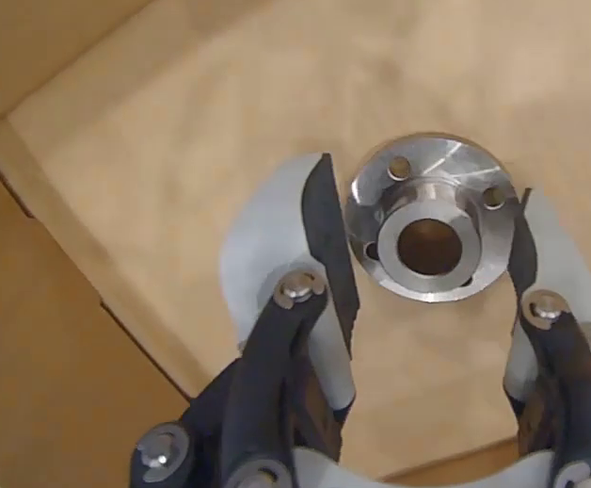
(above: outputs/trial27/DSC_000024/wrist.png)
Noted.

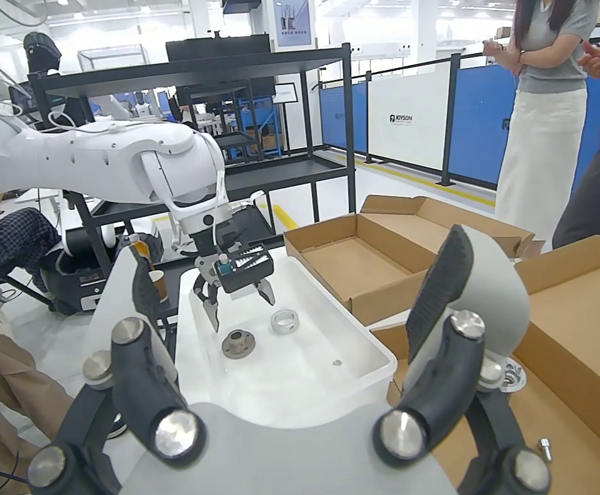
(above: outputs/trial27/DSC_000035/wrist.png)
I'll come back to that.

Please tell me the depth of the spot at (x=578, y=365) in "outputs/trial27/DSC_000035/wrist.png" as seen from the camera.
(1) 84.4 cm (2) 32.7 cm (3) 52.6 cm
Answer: 2
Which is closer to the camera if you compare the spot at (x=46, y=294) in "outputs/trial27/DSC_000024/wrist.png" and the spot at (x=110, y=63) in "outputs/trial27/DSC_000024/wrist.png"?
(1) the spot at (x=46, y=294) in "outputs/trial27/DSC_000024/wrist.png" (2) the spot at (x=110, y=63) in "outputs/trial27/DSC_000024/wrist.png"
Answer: 2
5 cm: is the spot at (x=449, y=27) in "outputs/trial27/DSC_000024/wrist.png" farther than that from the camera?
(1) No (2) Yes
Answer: 2
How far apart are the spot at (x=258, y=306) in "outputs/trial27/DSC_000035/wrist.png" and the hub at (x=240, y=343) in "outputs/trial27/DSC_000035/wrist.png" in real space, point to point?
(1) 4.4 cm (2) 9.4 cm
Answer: 2
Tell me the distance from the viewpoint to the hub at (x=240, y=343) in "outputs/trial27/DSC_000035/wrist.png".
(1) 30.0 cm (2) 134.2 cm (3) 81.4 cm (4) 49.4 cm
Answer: 4
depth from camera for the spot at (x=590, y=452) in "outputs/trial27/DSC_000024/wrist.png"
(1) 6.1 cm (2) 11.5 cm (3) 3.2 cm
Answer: 1
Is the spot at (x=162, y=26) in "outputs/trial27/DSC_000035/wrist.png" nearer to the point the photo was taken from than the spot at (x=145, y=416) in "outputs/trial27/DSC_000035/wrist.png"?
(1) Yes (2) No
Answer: 2
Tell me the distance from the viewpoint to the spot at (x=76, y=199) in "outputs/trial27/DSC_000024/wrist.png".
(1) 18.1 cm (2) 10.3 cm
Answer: 1
